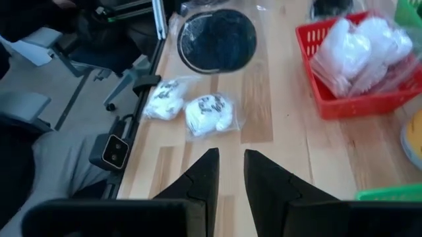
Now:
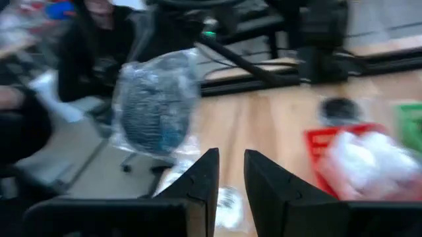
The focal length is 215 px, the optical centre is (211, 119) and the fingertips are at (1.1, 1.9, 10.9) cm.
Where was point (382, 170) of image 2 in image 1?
[376, 55]
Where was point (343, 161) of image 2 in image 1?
[336, 52]
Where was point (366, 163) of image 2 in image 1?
[361, 50]
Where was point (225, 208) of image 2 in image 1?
[215, 111]
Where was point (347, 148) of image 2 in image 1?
[342, 37]
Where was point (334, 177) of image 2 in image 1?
[326, 71]
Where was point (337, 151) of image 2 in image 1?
[331, 42]
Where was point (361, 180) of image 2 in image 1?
[354, 67]
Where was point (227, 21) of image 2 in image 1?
out of view
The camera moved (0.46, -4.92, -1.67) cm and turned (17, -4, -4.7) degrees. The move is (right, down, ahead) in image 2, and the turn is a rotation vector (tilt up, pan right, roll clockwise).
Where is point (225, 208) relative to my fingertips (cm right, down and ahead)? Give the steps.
Match in image 1: (215, 111)
Lens distortion: small
Without the rotation = (215, 111) rotated by (-17, 4, 4.7) degrees = (229, 177)
Shift in y = 177 − 208 = -31 px
Pixels from centre = 177 − 119 = 58 px
Depth = (focal length × move down − pixels from centre × move ahead) ÷ shift = (215 × (-4.92) − 58 × (-1.67)) ÷ (-31) = (-1057.8 − (-96.86)) ÷ (-31) = -960.94 ÷ (-31) = 31.0 cm
Right of the camera ≈ 2.2 cm
Down from the camera ≈ 13.0 cm
From the fingertips = (right, down, depth) − fingertips = (2.2, 13.0, 31.0) − (1.1, 1.9, 10.9) = (1.1, 11.1, 20.1) cm
Between the fingers? no
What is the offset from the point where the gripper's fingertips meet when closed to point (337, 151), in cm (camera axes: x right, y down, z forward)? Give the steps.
Match in image 1: (331, 42)
Lens distortion: small
Without the rotation = (331, 42) rotated by (-17, 4, 4.7) degrees = (348, 117)
Shift in y = 117 − 151 = -34 px
Pixels from centre = 117 − 119 = -2 px
Depth = (focal length × move down − pixels from centre × move ahead) ÷ shift = (215 × (-4.92) − (-2) × (-1.67)) ÷ (-34) = (-1057.8 − 3.34) ÷ (-34) = -1061.14 ÷ (-34) = 31.2 cm
Right of the camera ≈ 18.5 cm
Down from the camera ≈ 4.7 cm
From the fingertips = (right, down, depth) − fingertips = (18.5, 4.7, 31.2) − (1.1, 1.9, 10.9) = (17.4, 2.8, 20.3) cm
Between the fingers? no
